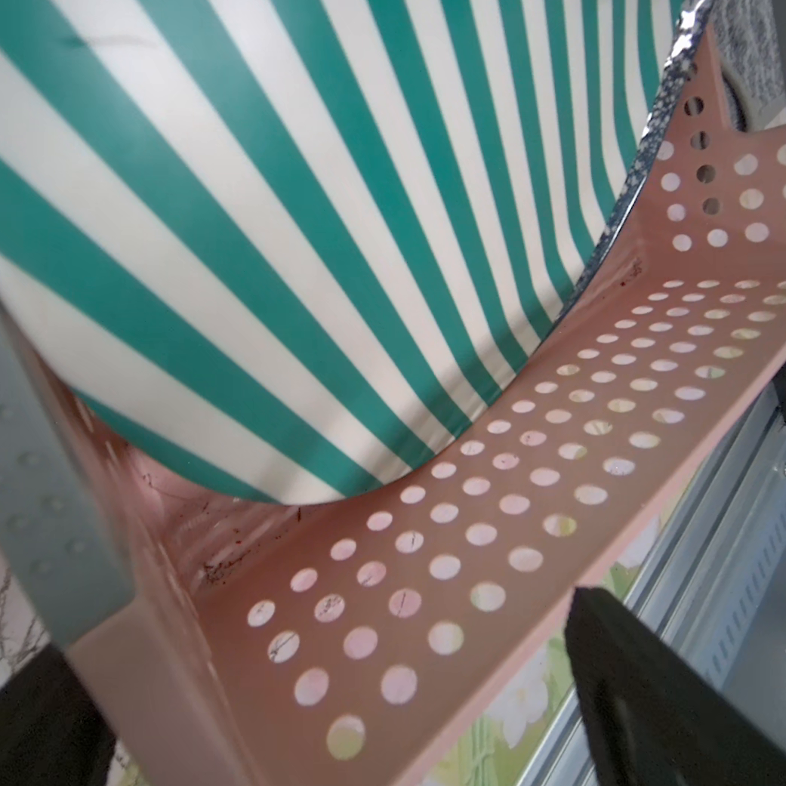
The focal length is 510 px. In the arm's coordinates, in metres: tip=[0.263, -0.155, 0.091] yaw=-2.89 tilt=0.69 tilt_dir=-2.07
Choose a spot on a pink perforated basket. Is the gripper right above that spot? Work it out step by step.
Pink perforated basket: pixel (319, 637)
Where the gripper would land: (234, 507)
Error right in the image ≈ 0.009 m
Error up in the image ≈ -0.021 m
Image right, in the arm's axes = (cos(yaw), sin(yaw)) = (cos(-2.89), sin(-2.89)) = (-0.969, -0.249)
Image up, in the arm's axes = (-sin(yaw), cos(yaw)) = (0.249, -0.969)
Move = error right × image right + error up × image up = 0.009 × (-0.969, -0.249) + (-0.021) × (0.249, -0.969) = (-0.014, 0.018) m
New position = tip + move = (0.263, -0.155) + (-0.014, 0.018) = (0.249, -0.137) m
Distance to move = √((-0.014)² + 0.018²) = 0.023 m
Lined up (within 0.02 m)? 0.023 ≥ 0.02, so no
